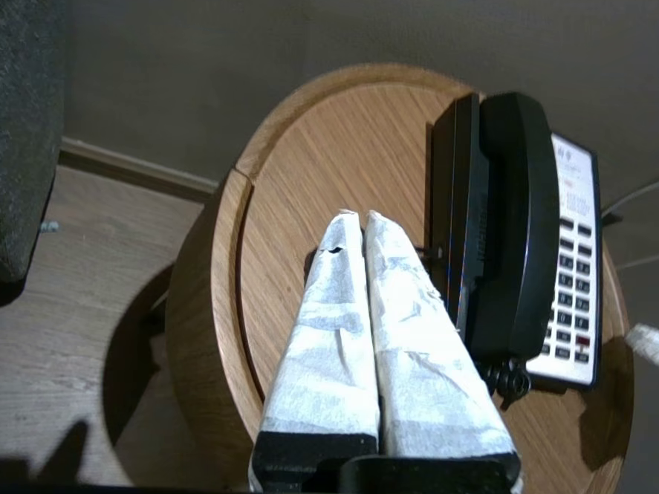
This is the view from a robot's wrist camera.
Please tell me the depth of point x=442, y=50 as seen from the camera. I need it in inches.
21.2 inches
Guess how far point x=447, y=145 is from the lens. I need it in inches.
15.5 inches
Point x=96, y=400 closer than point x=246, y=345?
No
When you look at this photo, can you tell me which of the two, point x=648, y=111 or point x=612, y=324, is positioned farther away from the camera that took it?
Point x=648, y=111
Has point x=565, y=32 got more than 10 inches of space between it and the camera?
Yes
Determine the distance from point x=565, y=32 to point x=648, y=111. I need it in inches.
7.6 inches
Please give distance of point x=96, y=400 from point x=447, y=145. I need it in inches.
27.7 inches
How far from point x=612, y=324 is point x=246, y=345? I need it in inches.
14.5 inches
